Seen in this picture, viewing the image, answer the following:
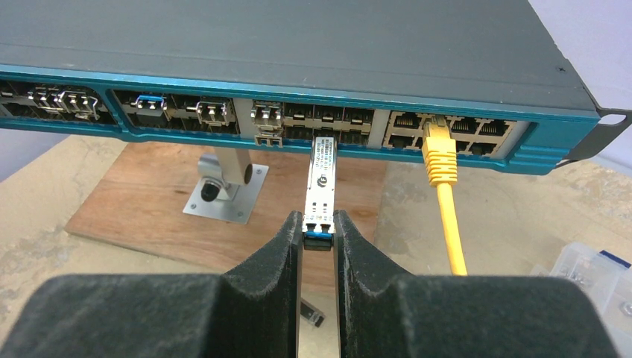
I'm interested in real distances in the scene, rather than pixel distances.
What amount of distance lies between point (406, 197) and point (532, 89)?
309 mm

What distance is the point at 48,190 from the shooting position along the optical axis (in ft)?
1.726

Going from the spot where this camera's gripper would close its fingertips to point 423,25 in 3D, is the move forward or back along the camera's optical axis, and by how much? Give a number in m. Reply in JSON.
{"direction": "forward", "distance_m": 0.032}

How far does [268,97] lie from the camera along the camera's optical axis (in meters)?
0.145

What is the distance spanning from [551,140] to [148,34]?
0.682 feet

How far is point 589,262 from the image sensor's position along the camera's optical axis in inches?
13.20

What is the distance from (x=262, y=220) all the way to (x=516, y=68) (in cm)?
34.8

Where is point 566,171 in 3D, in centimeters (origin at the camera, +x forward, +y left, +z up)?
(44.9, -34.2, 1.7)

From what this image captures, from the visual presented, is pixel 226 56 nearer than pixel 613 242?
Yes

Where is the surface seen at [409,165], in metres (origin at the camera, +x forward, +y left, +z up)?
(0.481, -0.130, 0.026)

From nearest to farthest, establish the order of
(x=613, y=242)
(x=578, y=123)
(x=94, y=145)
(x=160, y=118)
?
(x=578, y=123) < (x=160, y=118) < (x=613, y=242) < (x=94, y=145)

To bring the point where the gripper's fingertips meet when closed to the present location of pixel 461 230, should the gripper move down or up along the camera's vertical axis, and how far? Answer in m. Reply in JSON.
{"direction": "down", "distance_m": 0.035}

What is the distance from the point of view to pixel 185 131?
17.2 cm

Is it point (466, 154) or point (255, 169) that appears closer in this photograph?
point (466, 154)

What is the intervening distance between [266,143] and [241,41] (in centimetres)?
5.3

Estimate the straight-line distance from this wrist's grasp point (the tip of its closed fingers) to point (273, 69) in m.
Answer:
0.082

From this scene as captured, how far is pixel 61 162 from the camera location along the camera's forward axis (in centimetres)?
55.9

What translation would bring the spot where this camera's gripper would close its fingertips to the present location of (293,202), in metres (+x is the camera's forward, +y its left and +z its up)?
(0.302, 0.038, 0.000)

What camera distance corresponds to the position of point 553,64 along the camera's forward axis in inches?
6.37

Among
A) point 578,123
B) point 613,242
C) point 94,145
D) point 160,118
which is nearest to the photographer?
point 578,123

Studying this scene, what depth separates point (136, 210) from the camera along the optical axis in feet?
1.545

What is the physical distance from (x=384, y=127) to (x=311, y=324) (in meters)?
0.285

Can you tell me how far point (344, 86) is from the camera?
0.146 m

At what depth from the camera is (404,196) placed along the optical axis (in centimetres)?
45.2

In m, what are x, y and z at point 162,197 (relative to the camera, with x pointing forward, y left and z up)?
(0.481, 0.239, -0.020)

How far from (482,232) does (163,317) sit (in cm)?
44.1
